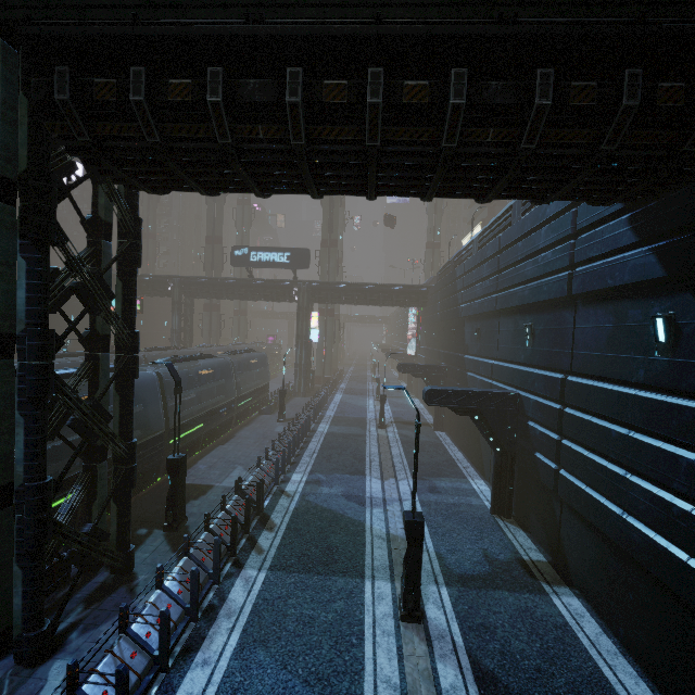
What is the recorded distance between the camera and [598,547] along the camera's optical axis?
29.2 feet

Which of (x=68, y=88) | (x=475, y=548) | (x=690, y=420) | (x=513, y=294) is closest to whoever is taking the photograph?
(x=68, y=88)

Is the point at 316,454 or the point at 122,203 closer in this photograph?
the point at 122,203

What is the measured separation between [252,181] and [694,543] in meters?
11.0

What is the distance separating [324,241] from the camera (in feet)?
149

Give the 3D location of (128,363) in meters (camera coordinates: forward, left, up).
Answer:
(9.20, 5.79, -0.42)

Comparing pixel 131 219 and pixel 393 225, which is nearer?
pixel 131 219

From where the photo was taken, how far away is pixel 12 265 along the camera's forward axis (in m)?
6.86

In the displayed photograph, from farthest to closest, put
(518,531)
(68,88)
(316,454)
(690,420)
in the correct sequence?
(316,454)
(518,531)
(690,420)
(68,88)

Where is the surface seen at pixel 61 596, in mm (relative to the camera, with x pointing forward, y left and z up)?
(8672, 7141, -6219)

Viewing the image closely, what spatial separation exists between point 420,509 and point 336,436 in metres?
10.2

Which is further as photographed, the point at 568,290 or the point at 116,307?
the point at 568,290

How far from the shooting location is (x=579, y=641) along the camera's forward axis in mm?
8078

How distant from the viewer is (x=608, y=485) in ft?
27.5

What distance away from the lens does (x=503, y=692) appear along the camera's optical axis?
682 cm

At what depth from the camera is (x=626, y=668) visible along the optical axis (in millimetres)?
7453

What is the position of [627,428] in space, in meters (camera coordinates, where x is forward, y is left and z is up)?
(8.08, -6.50, -1.88)

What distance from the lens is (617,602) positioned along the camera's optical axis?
8195mm

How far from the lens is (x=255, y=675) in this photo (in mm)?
6914

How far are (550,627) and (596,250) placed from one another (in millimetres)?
9568

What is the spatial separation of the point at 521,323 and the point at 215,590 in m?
13.7

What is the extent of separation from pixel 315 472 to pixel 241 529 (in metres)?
5.79

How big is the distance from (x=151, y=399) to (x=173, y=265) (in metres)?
72.4
